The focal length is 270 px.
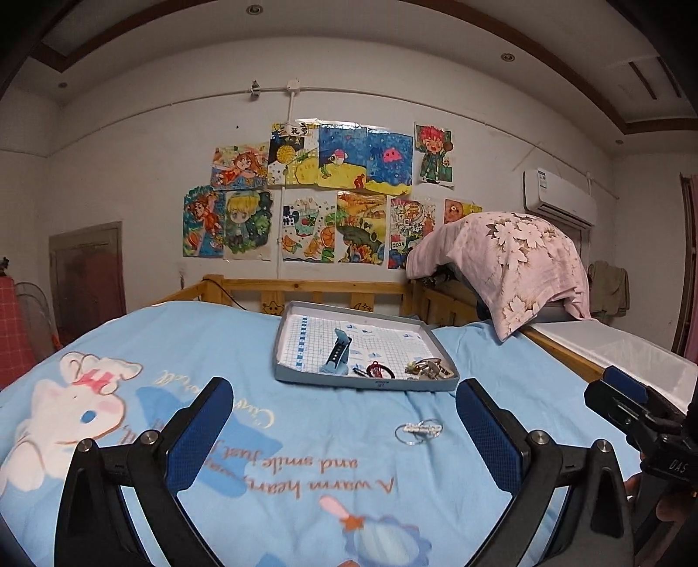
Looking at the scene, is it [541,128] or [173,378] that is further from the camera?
[541,128]

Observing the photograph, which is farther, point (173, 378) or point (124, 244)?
point (124, 244)

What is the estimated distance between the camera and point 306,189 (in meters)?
1.221

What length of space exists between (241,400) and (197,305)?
294 mm

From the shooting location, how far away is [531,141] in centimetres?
126.1

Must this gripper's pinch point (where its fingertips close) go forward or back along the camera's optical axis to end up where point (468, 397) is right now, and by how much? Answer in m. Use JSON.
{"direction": "back", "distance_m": 0.037}

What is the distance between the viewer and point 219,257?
124.7 centimetres

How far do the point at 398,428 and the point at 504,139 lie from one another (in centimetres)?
178.0

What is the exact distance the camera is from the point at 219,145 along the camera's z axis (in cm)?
110.5

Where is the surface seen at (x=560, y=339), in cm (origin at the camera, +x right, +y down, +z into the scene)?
(54.2, 9.0, 51.1)

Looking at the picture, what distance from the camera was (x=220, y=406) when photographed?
9.2 cm

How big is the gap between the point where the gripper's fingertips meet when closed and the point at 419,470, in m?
0.237

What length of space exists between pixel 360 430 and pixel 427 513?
0.172 m

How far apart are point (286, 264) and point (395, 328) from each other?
2.600ft

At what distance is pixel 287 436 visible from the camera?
0.326 metres

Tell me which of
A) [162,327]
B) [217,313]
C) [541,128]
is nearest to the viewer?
[162,327]

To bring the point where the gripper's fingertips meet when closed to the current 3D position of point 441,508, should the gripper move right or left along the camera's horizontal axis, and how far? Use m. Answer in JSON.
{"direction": "right", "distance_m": 0.101}

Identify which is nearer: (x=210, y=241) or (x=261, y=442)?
(x=261, y=442)

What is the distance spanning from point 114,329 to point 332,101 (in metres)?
1.386

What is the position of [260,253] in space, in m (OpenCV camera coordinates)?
(-0.416, -0.251, 1.269)

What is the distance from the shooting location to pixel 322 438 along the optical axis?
330 mm

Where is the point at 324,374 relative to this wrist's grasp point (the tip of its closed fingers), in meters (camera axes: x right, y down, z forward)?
(-0.033, 0.078, 0.293)

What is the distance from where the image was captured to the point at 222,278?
1.241 meters

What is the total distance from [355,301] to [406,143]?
887 millimetres

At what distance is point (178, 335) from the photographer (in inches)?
16.84

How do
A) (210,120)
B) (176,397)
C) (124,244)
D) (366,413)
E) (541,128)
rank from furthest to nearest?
1. (541,128)
2. (124,244)
3. (210,120)
4. (366,413)
5. (176,397)

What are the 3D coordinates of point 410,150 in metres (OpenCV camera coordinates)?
(0.344, -0.811, 1.224)
